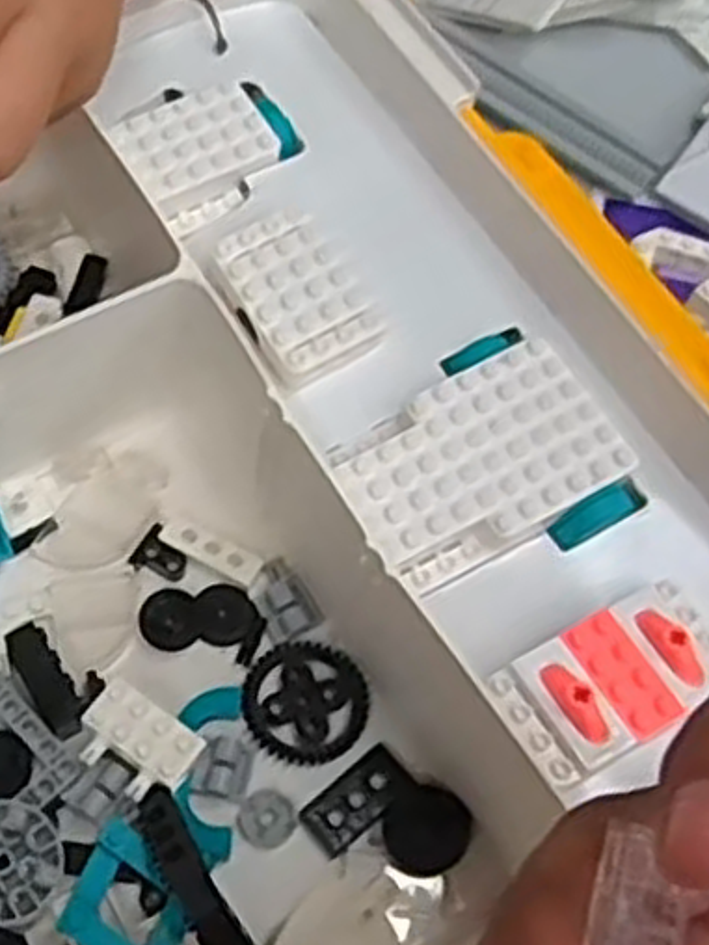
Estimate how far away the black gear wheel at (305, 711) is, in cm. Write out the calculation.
Edges: (240, 703), (370, 703)
Actual size: about 3.8 cm
Apparent size = 370 - 240 = 130 px
Focal length: about 1240 px
Distance from the camera = focal length * actual size / apparent size = 1240 * 3.8 / 130 = 36.2 cm
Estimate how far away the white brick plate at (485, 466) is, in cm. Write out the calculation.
Edges: (364, 535), (592, 393)
Actual size: about 7.3 cm
Apparent size = sqrt((592 - 364)^2 + (535 - 393)^2) = 269 px
Distance from the camera = focal length * actual size / apparent size = 1240 * 7.3 / 269 = 33.7 cm
